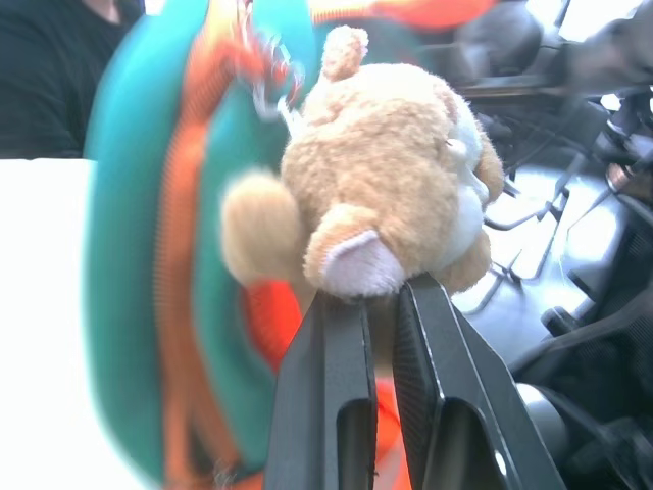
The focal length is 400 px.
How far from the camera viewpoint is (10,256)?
384 millimetres

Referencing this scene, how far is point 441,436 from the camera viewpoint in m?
0.063

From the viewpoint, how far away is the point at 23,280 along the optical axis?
363mm

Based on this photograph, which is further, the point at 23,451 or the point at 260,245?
the point at 23,451

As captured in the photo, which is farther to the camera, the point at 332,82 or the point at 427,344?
the point at 332,82

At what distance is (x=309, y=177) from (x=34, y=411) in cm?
29.5

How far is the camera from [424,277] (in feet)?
0.269

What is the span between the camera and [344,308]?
0.072 m

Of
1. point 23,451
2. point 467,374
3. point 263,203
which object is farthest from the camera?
point 23,451

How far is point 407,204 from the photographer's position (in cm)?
8.2

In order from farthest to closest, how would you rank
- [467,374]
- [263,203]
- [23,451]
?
[23,451] → [263,203] → [467,374]

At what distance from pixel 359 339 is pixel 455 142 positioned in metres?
0.054

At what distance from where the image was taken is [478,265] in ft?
0.336

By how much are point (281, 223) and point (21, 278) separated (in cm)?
38.7

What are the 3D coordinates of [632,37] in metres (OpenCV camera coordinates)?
(0.205, -0.141, 0.266)

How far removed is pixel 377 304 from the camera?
77 millimetres

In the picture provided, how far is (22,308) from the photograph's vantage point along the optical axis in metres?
0.337

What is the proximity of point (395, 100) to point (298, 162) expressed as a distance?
0.026m

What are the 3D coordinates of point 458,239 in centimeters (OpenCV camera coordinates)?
(3.0, -0.2, 9.1)

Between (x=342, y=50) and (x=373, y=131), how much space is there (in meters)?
0.027

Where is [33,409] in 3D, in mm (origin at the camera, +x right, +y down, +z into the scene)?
(-200, 112, 271)
